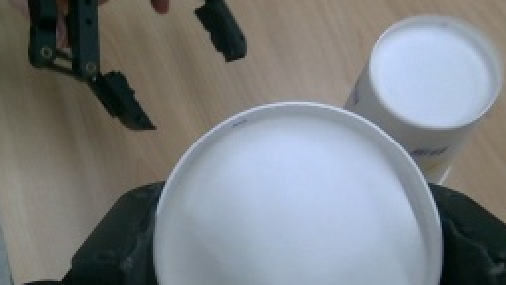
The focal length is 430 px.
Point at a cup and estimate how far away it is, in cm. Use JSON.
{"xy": [427, 88], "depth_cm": 18.3}
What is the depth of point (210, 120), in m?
0.373
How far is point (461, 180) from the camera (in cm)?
34.4
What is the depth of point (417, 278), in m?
0.079
